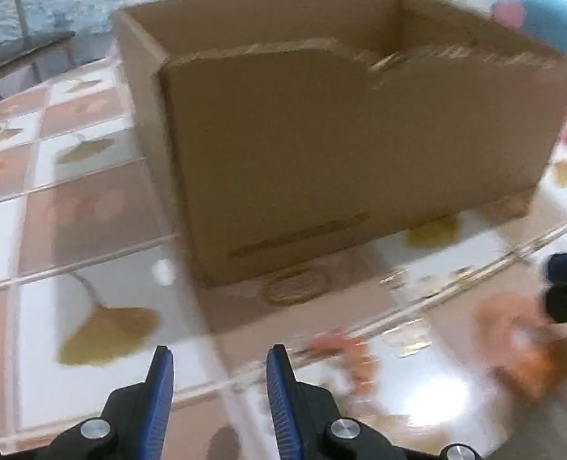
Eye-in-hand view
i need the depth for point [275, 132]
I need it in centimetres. 14.1cm
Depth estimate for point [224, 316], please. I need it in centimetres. 17.6cm
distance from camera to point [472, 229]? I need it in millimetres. 230mm
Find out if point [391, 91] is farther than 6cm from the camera Yes
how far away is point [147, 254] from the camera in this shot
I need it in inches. 8.1in
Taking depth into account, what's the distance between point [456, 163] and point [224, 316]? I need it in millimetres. 152mm
